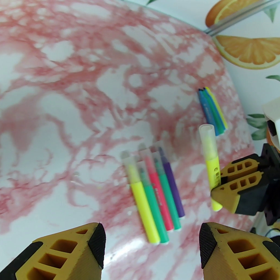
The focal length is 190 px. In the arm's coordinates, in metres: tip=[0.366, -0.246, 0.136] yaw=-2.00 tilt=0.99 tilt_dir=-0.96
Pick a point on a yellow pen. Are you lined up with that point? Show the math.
Yellow pen: at (213, 174)
Going straight down, the gripper lands at: (72, 210)
Error right in the image ≈ 0.120 m
Error up in the image ≈ 0.041 m
Image right, in the arm's axes = (cos(yaw), sin(yaw)) = (cos(-2.00), sin(-2.00)) = (-0.416, -0.909)
Image up, in the arm's axes = (-sin(yaw), cos(yaw)) = (0.909, -0.416)
Move = error right * image right + error up * image up = 0.120 * (-0.416, -0.909) + 0.041 * (0.909, -0.416) = (-0.013, -0.126) m
Goal = tip + move = (0.366, -0.246) + (-0.013, -0.126) = (0.353, -0.372) m
Distance to move = sqrt((-0.013)^2 + (-0.126)^2) = 0.127 m
Lined up (within 0.02 m)? 0.127 >= 0.02, so no
